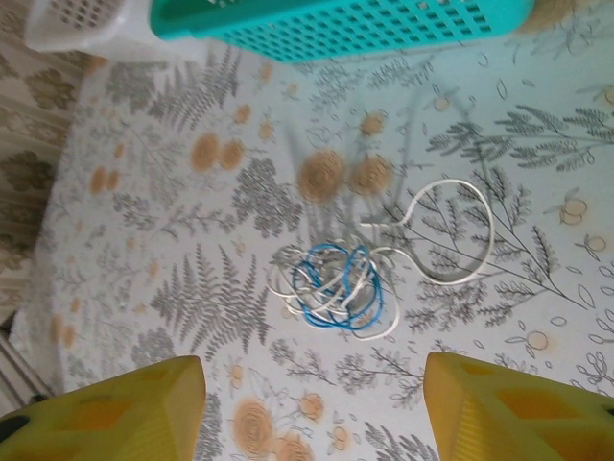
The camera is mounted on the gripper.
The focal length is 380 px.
If arms enter from the left and right edges of the photo and the nearer arm always does the grasp, should the left arm take the white basket at pixel (111, 29)?
yes
If this photo were rotated 90 degrees clockwise, would the white basket at pixel (111, 29) end up nearer the bottom or top?
top
